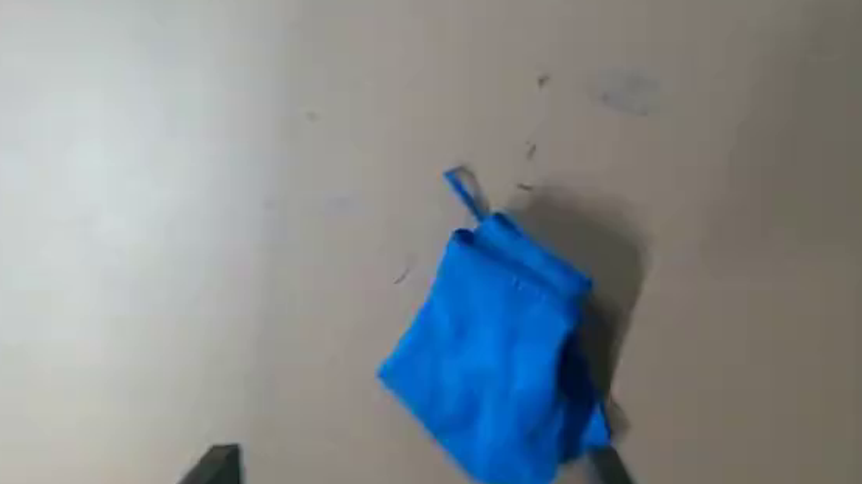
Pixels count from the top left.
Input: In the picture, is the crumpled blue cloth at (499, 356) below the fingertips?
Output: No.
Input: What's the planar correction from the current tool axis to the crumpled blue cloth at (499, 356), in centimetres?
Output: It's 3.5 centimetres right and 2.9 centimetres down.
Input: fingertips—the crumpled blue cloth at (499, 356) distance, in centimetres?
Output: Something like 18.4 centimetres.
